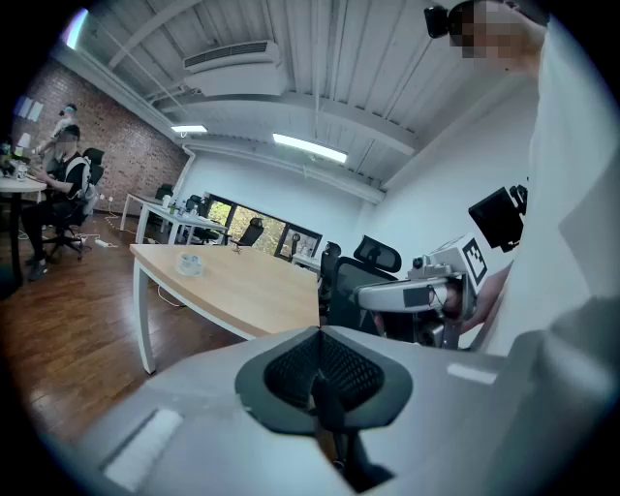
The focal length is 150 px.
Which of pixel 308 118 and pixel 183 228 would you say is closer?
pixel 308 118

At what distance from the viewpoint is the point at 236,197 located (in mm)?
3241

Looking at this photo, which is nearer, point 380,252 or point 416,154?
point 380,252

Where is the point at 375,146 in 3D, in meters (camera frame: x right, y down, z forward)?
(1.025, -1.683, 1.989)

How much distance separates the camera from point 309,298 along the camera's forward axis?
71.4 cm

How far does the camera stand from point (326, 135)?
2.15 metres

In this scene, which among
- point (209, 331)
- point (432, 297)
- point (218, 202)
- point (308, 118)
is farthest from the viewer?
point (218, 202)

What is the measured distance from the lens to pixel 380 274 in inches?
31.99

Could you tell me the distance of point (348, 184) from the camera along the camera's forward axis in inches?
104.35

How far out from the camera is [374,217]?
105.80 inches

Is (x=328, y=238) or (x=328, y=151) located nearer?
(x=328, y=151)

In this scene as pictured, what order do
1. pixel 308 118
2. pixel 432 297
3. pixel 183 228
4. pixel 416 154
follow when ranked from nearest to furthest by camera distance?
pixel 432 297
pixel 416 154
pixel 308 118
pixel 183 228

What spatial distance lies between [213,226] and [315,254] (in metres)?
2.15

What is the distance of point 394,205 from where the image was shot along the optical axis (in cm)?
196.1

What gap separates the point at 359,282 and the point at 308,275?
56.0 centimetres

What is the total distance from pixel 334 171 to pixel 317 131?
83.8cm

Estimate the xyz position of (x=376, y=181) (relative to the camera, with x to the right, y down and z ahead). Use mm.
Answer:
(1412, -1510, 2916)

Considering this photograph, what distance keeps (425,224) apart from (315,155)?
6.697 ft

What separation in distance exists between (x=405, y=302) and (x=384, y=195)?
9.603 ft

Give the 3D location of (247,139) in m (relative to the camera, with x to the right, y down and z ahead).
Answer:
(-1.531, -2.617, 2.798)

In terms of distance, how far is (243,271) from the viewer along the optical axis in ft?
2.33

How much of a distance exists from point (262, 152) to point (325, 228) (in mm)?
2186

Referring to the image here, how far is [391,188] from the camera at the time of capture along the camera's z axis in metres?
2.26
